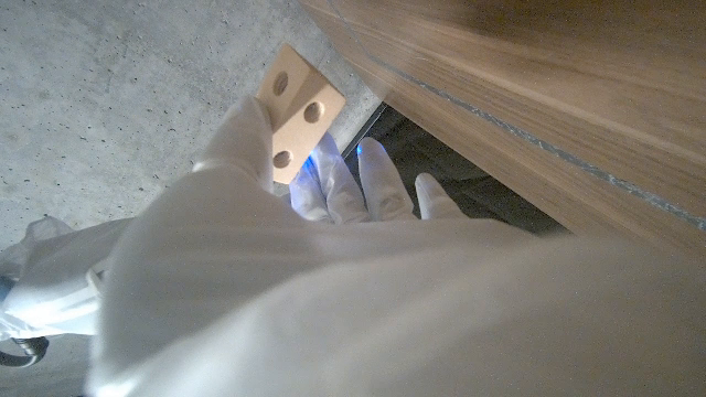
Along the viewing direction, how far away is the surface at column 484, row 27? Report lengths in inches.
I'd say 7.3 in.
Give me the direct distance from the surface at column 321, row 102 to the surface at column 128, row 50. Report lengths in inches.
Roughly 24.0 in in a straight line.
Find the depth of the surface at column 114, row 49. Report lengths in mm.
477 mm.
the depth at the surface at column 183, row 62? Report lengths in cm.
Somewhere near 53.9 cm.
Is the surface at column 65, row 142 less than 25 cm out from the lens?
No
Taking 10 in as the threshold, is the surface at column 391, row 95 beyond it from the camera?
Yes
